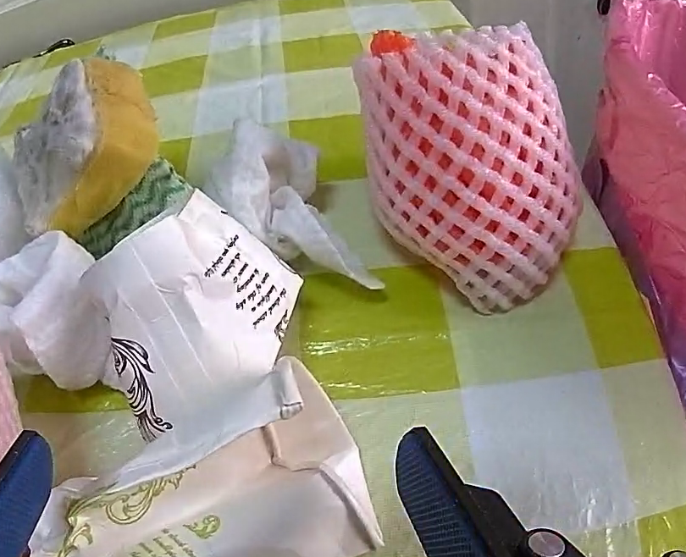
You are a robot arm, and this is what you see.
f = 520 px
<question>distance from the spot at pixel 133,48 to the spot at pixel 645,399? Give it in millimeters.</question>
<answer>438 mm</answer>
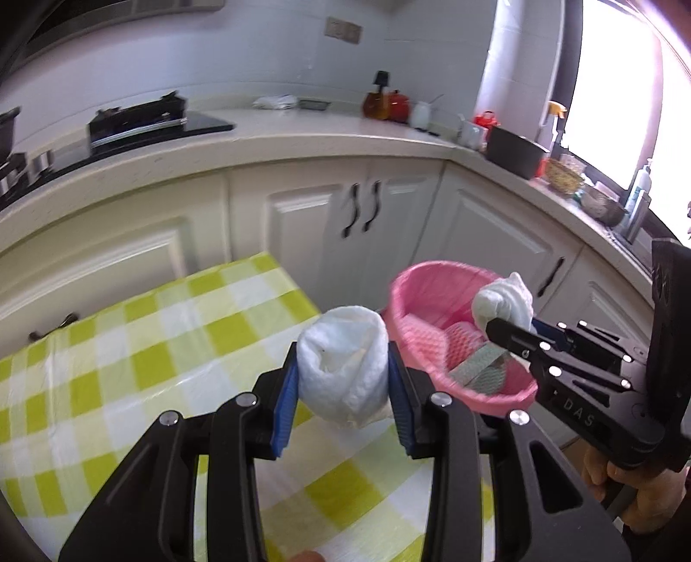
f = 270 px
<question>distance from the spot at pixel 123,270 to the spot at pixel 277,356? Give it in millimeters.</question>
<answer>277 mm</answer>
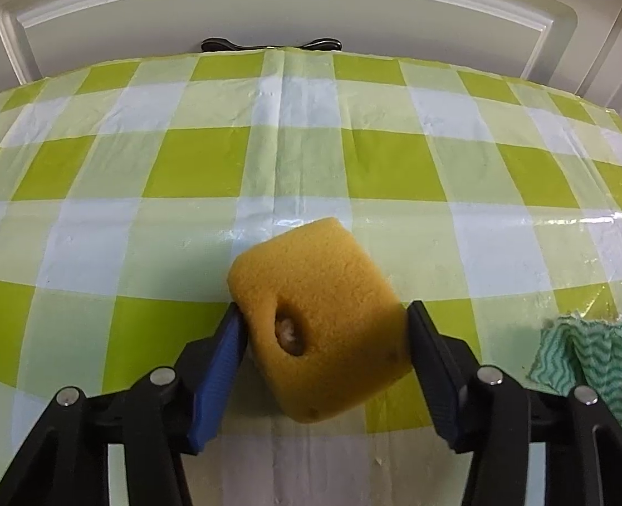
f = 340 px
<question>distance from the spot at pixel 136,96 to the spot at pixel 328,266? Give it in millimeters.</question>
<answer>209 mm</answer>
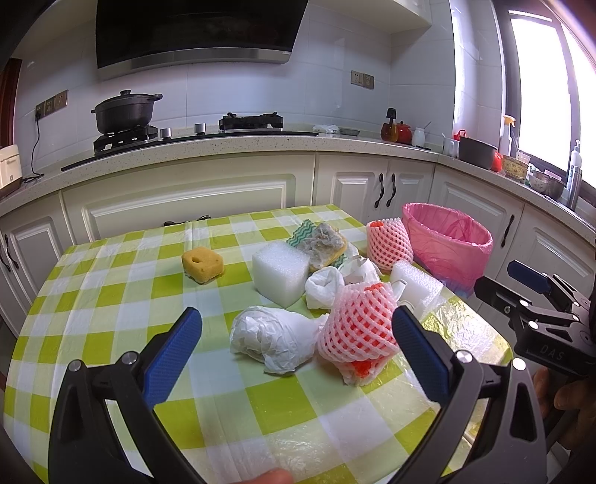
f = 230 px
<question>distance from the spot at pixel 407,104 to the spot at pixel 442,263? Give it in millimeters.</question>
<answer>1191 mm</answer>
